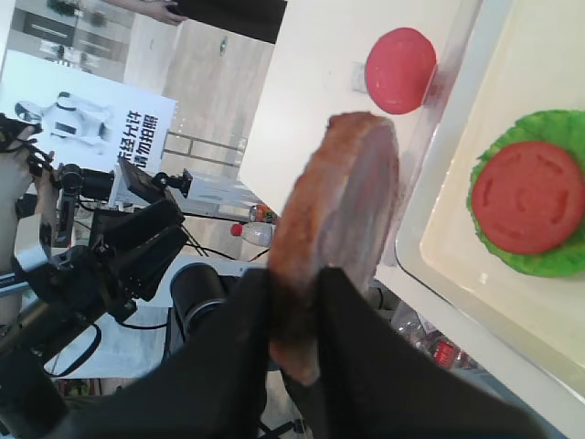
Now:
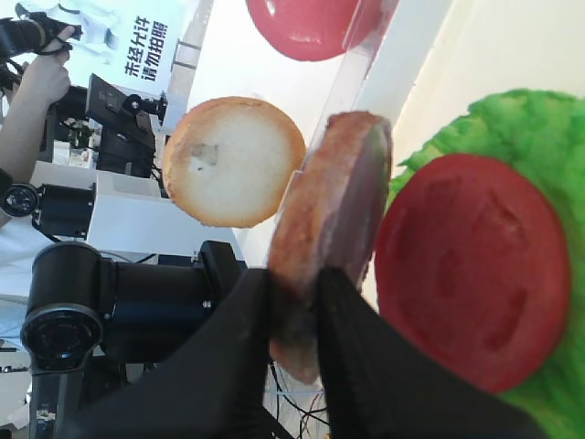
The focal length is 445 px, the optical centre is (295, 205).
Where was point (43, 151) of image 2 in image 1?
[62, 234]
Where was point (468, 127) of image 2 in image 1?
[515, 132]
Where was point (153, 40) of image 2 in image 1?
[144, 131]
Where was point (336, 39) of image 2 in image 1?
[414, 99]
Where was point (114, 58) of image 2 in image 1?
[107, 148]
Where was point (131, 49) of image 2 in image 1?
[123, 140]
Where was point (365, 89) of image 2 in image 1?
[440, 125]
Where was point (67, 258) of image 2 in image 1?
[199, 274]
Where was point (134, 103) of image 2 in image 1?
[163, 180]
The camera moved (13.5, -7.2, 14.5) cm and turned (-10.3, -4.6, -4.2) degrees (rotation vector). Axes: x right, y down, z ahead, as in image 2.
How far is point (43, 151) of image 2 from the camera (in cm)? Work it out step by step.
In image 1: (62, 234)
Lens distortion: small
Without the rotation = (62, 234) rotated by (10.3, 4.6, 4.2) degrees = (106, 139)
Parallax in x = 106 - 43 = 63 px
Pixels from centre = 106 - 295 = -189 px
Depth = (focal length * move right - pixels from centre * move ahead) / parallax = (445 * 13.5 - (-189) * 14.5) / 63 = (6007.5 - (-2740.5)) / 63 = 8748 / 63 = 138.9 cm
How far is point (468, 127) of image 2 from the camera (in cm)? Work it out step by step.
In image 1: (515, 132)
Lens distortion: small
Without the rotation = (515, 132) rotated by (10.3, 4.6, 4.2) degrees = (581, 61)
Parallax in x = 581 - 468 = 113 px
Pixels from centre = 581 - 295 = 286 px
Depth = (focal length * move right - pixels from centre * move ahead) / parallax = (445 * 13.5 - 286 * 14.5) / 113 = (6007.5 - 4147) / 113 = 1860.5 / 113 = 16.5 cm
